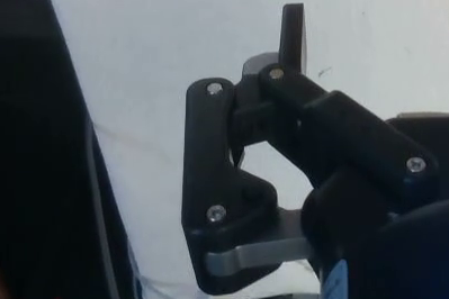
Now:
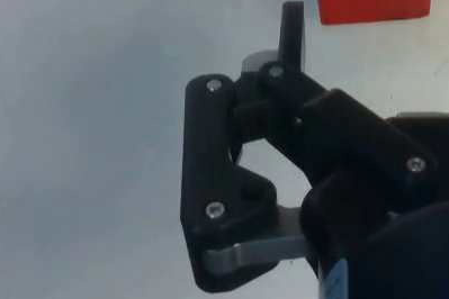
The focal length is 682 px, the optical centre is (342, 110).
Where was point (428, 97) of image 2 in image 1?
out of view
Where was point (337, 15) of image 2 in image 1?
out of view
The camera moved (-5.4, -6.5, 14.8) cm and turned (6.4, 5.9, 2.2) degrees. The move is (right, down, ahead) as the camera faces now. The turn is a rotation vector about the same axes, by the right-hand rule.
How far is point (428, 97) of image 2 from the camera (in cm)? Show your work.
In image 1: out of view, so can't triangulate
Depth ≈ 39.7 cm
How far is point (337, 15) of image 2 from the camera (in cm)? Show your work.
In image 1: out of view, so can't triangulate
Depth ≈ 30.4 cm
